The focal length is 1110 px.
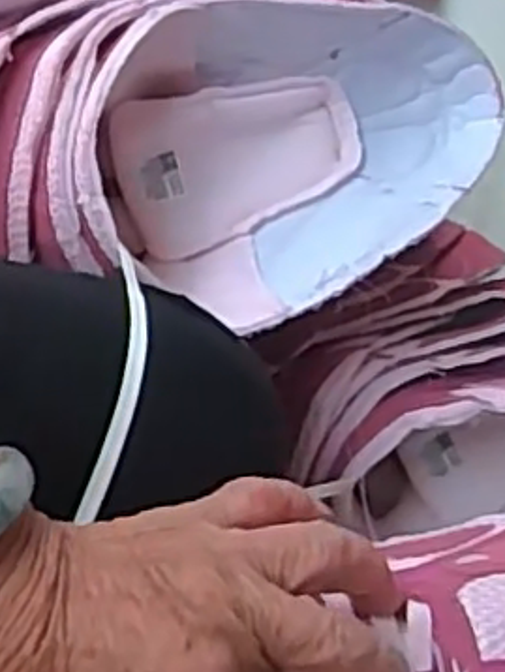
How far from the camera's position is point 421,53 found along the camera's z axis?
1.920ft

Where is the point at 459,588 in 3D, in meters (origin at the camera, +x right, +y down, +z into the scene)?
(0.068, 0.083, 0.382)

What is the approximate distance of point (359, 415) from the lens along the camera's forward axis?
1.994ft

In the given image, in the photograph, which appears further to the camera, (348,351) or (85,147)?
(348,351)

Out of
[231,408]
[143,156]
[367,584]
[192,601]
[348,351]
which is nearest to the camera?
[192,601]

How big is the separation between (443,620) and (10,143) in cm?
26.1

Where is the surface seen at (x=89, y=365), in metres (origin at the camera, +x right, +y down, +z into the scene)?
(-0.059, 0.010, 0.404)

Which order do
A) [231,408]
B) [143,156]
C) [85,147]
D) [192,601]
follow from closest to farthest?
[192,601] → [231,408] → [85,147] → [143,156]

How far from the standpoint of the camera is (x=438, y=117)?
1.971 ft

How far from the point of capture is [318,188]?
57.8 centimetres

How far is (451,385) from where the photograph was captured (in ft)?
2.02

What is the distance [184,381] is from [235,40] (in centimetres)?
20.5

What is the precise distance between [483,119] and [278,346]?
165 millimetres

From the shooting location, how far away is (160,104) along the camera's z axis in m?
0.55

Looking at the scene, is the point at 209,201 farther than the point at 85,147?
Yes

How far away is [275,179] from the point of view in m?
0.57

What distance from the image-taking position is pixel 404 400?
1.990 feet

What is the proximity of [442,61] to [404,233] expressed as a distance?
0.354ft

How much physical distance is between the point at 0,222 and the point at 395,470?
0.28 m

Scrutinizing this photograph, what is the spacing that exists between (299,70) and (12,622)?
1.168 ft

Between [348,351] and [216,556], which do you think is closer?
[216,556]

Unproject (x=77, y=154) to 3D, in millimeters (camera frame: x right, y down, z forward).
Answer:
(-76, -79, 473)

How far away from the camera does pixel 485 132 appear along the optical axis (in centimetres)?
59.0
